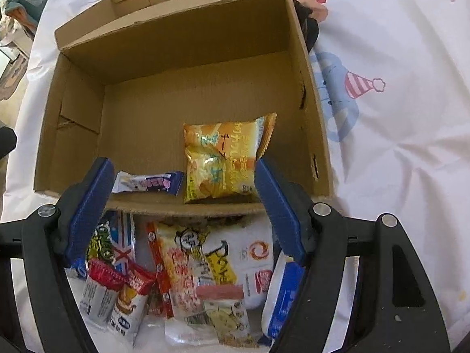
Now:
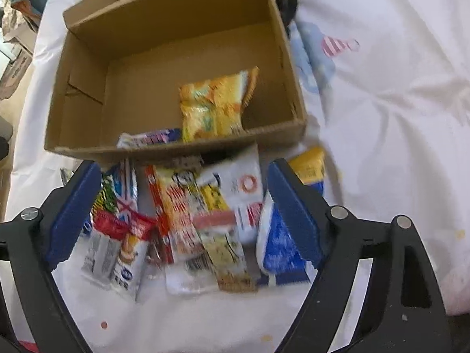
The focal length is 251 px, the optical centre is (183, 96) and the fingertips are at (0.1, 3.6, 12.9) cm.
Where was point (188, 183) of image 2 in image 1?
[193, 248]
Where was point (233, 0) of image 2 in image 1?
[250, 29]
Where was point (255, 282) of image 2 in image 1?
[257, 341]
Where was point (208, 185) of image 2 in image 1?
[215, 252]
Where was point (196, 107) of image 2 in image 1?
[203, 155]
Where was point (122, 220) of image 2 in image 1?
[119, 271]
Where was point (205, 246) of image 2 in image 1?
[208, 313]
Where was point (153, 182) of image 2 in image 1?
[153, 239]
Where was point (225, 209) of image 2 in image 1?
[232, 280]
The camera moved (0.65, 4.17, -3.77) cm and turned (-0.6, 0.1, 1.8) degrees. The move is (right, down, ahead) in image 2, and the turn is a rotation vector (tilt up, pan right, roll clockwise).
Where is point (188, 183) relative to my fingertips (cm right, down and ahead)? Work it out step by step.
Match in image 1: (193, 248)
Lens distortion: too large to triangulate
Depth ≈ 21.4 cm
Right of the camera ≈ 0.5 cm
Down from the camera ≈ 7.8 cm
From the fingertips = (right, down, depth) - fingertips = (0.5, 7.8, 21.4) - (0.1, 3.6, 12.9) = (0.4, 4.2, 8.5) cm
Between the fingers? no
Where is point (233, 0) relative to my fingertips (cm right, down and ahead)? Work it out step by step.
Match in image 1: (250, 29)
Lens distortion: too large to triangulate
Depth ≈ 29.1 cm
Right of the camera ≈ 6.1 cm
Down from the camera ≈ -11.9 cm
From the fingertips = (right, down, depth) - fingertips = (6.1, -11.9, 29.1) - (0.1, 3.6, 12.9) = (6.0, -15.5, 16.2) cm
Between the fingers? no
